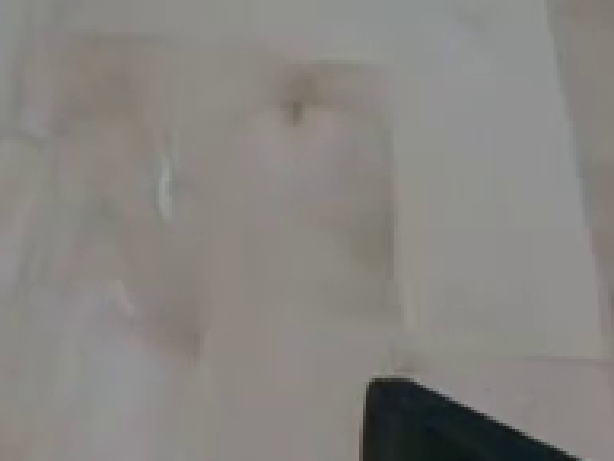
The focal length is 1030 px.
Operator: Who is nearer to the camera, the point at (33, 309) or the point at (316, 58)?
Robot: point at (33, 309)
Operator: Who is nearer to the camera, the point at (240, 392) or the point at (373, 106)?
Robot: point at (240, 392)
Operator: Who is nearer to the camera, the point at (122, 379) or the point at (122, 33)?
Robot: point at (122, 379)
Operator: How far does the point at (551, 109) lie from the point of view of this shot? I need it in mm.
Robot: 307
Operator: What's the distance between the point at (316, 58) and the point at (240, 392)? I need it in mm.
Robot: 114
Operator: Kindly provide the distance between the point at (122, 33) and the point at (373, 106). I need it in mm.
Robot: 80
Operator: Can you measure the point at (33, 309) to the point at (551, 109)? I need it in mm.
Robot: 152
